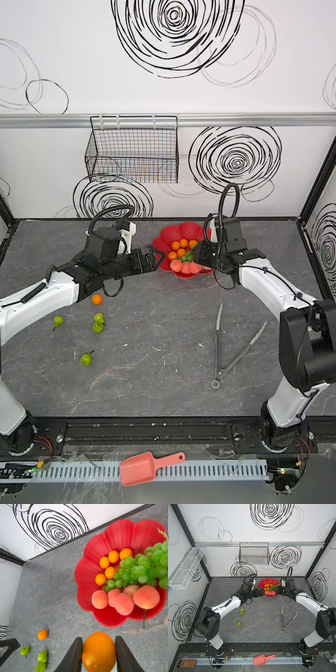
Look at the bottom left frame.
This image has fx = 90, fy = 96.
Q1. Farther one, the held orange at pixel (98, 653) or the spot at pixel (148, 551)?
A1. Between the held orange at pixel (98, 653) and the spot at pixel (148, 551), the greater distance from the camera belongs to the spot at pixel (148, 551).

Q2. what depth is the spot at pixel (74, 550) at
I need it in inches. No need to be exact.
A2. The spot at pixel (74, 550) appears at a camera distance of 16 inches.

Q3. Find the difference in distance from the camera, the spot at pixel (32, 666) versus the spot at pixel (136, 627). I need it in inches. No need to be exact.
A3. Along the optical axis, the spot at pixel (32, 666) is offset behind the spot at pixel (136, 627) by 8 inches.

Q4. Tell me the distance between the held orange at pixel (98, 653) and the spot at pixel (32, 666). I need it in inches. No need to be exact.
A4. The Euclidean distance from the held orange at pixel (98, 653) to the spot at pixel (32, 666) measures 18 inches.

